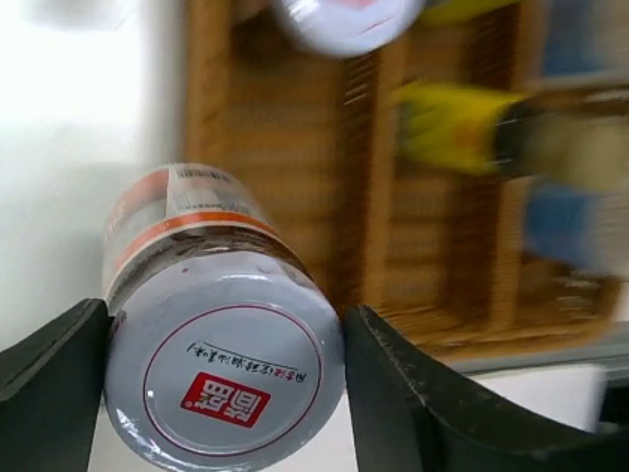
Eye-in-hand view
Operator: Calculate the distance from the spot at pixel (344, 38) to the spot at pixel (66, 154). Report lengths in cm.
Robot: 16.1
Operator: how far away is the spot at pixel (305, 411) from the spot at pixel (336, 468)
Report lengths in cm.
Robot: 28.8
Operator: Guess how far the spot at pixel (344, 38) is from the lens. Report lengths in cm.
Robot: 25.4
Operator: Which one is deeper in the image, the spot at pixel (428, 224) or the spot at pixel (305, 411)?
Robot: spot at pixel (428, 224)
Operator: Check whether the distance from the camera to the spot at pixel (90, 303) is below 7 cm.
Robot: No
